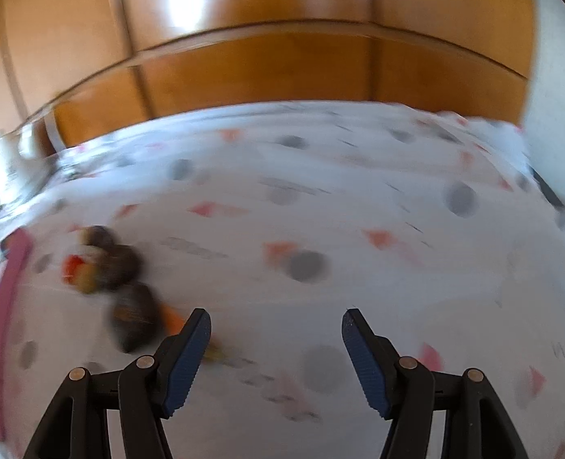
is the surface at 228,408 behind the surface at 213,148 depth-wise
no
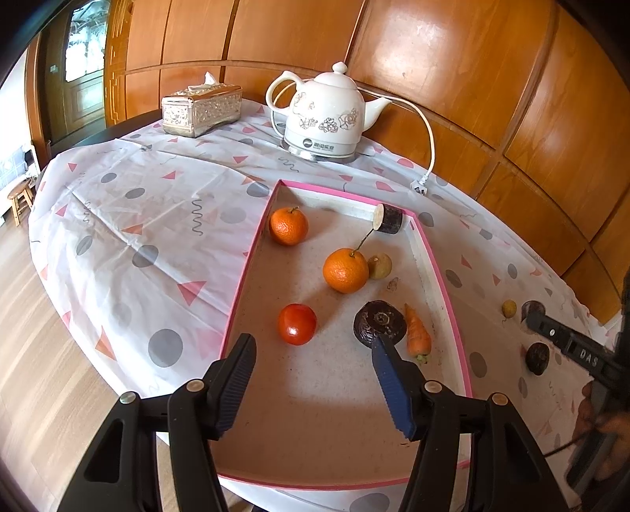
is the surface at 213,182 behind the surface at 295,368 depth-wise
yes
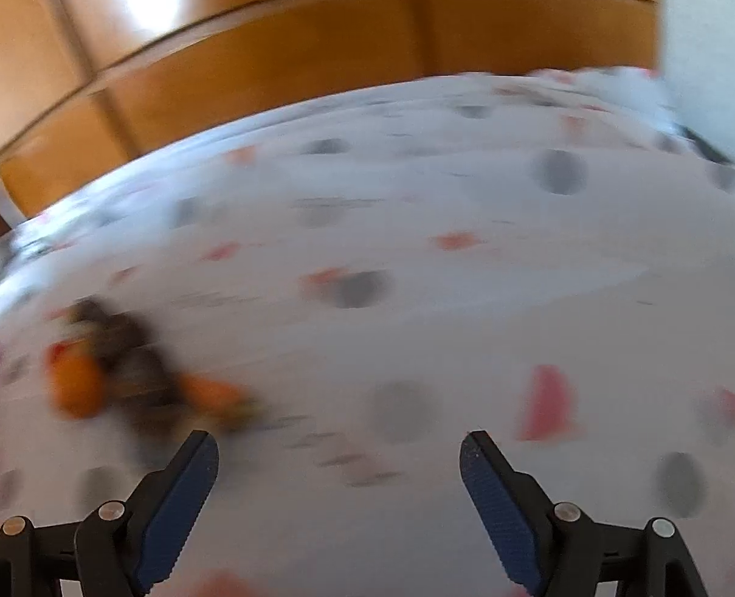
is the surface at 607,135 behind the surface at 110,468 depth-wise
yes
